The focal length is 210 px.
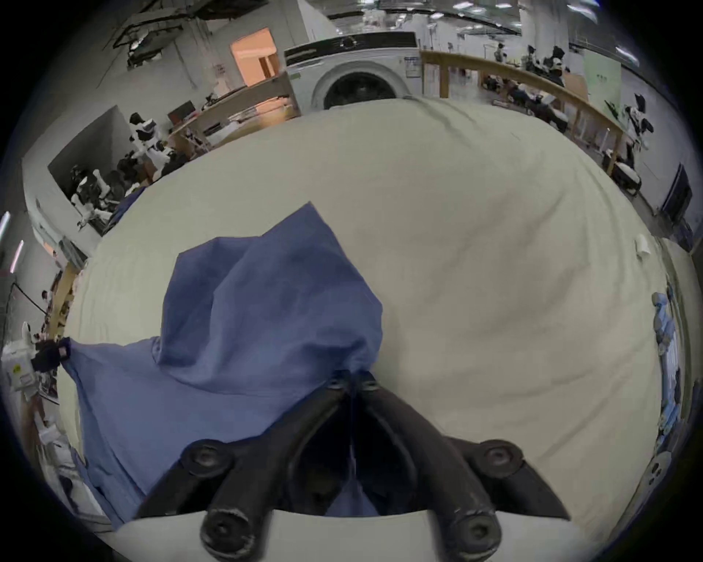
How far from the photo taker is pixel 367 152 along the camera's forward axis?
245mm

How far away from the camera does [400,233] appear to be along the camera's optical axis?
16.2cm

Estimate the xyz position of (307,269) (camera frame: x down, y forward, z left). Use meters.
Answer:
(-0.010, 0.184, 0.039)

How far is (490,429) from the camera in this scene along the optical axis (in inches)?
3.21

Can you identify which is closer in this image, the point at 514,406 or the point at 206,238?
the point at 514,406

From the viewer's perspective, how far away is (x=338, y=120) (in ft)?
1.17

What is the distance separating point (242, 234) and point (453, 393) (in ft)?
0.77

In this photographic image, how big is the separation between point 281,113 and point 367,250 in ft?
5.43

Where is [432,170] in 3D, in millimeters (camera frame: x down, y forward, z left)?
(-123, 201, -91)

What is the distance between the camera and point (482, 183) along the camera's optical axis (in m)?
0.18

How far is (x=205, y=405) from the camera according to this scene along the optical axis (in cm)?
14.8

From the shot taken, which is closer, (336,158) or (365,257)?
(365,257)

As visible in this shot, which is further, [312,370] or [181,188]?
[181,188]

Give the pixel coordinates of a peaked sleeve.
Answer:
(266,289)

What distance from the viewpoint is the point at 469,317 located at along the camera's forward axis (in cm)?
11.8

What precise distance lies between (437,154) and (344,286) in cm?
20.7

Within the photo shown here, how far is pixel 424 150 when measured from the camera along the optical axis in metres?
0.23

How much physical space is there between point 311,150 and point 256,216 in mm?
158
